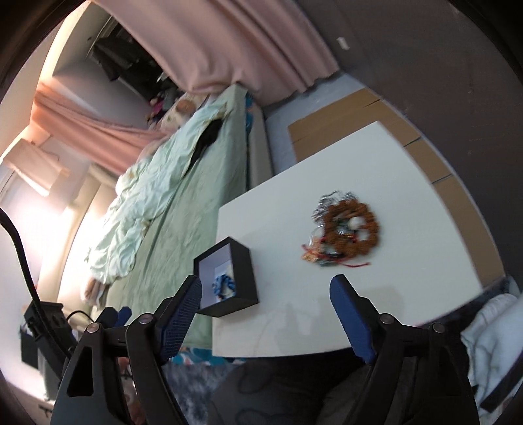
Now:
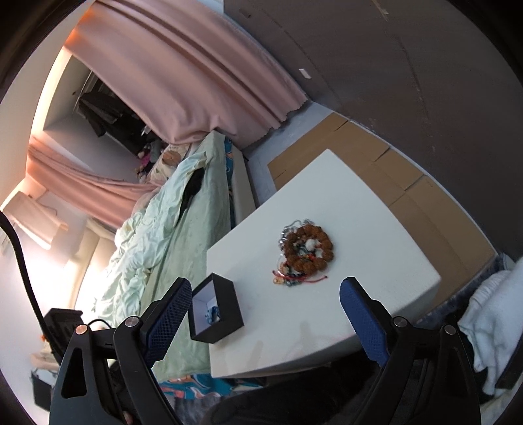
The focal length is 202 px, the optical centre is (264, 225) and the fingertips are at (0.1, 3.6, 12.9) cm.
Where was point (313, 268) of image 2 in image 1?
[354, 251]
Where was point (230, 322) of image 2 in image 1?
[243, 298]
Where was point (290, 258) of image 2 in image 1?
[332, 234]
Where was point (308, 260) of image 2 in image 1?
[348, 240]
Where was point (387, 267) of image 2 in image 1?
[435, 267]
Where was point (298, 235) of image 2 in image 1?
[339, 209]
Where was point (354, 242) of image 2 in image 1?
[403, 230]
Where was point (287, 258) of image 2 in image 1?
[325, 234]
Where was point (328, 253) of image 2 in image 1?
[374, 236]
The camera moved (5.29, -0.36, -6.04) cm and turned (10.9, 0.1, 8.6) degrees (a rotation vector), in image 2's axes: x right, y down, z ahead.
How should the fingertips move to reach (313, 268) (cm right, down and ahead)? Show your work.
Same point in image 1: (354, 251)
Lens distortion: too large to triangulate
Depth by eye ≈ 29.7 cm
Right of the camera ≈ 7.5 cm
Down from the camera ≈ 6.7 cm
From the fingertips = (right, down, depth) - fingertips = (7.5, 6.7, 29.7) - (0.1, 3.6, 12.9) = (7.4, 3.1, 16.8) cm
If I closed now, would that point be between the fingertips? no
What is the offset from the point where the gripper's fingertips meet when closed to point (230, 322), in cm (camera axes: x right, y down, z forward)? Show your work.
Same point in image 1: (243, 298)
Lens distortion: too large to triangulate
Depth by eye ≈ 33.1 cm
Right of the camera ≈ -6.1 cm
Down from the camera ≈ 17.7 cm
From the fingertips = (right, down, depth) - fingertips = (-6.1, 17.7, 33.1) - (0.1, 3.6, 12.9) = (-6.2, 14.1, 20.2) cm
If I closed now, would that point be between the fingertips? no
